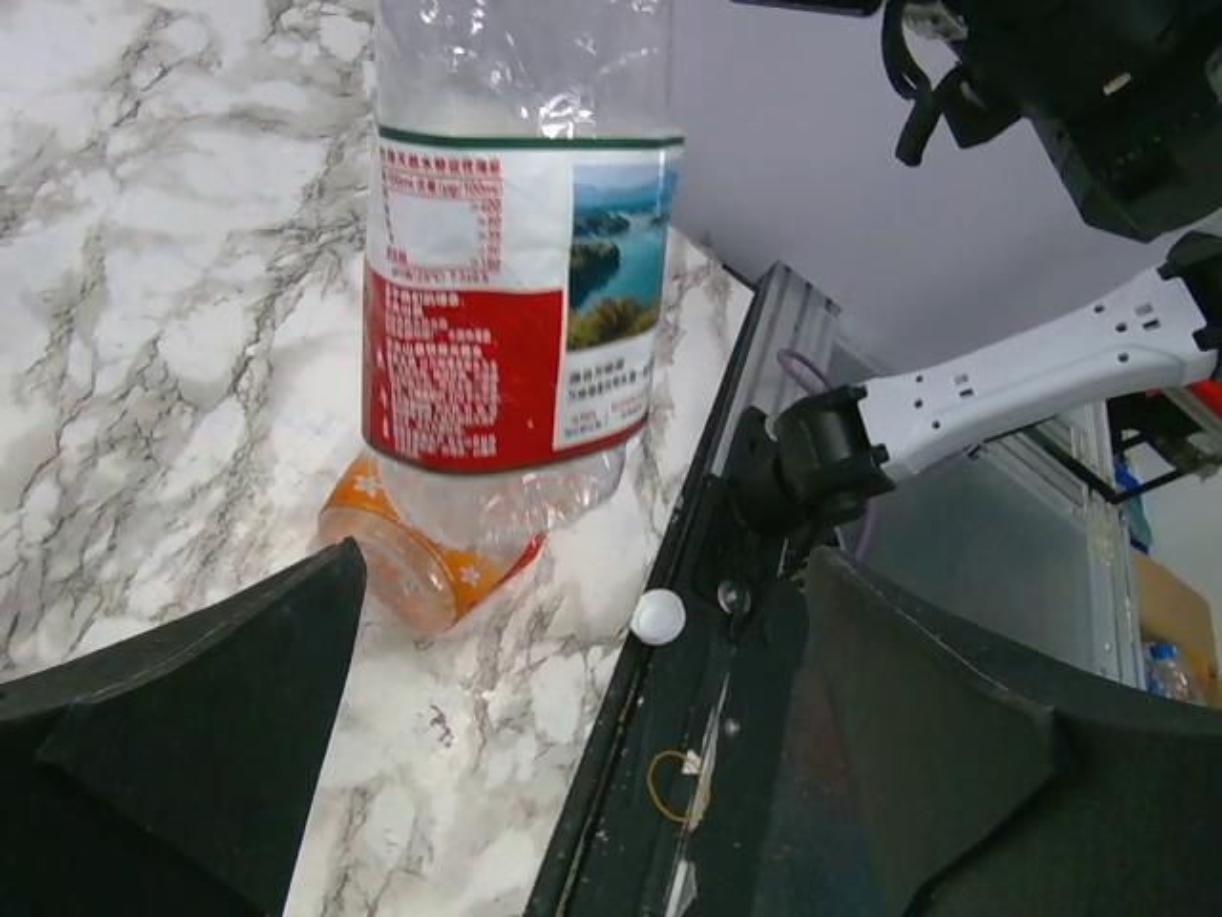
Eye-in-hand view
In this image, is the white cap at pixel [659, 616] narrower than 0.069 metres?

Yes

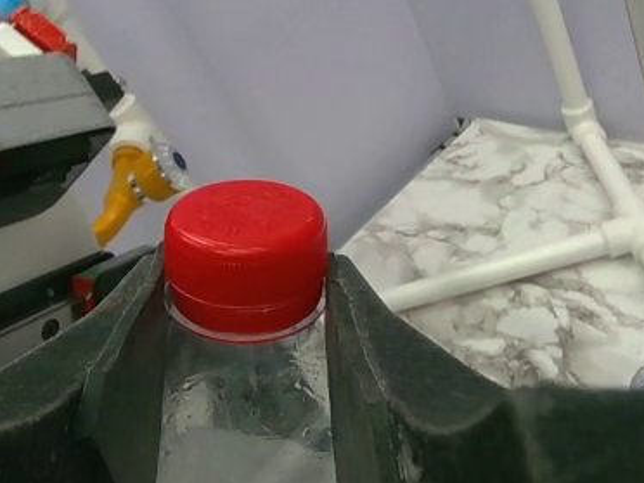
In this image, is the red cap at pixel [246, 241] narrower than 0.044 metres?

Yes

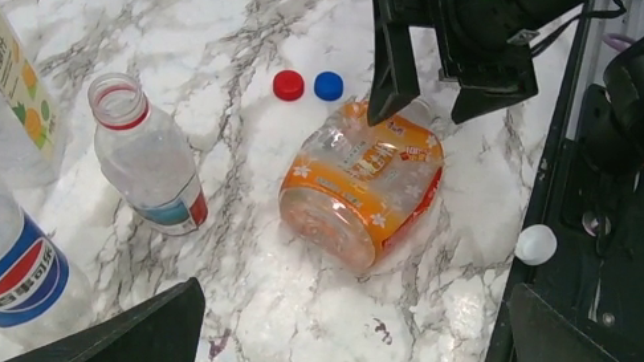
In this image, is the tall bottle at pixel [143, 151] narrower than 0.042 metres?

No

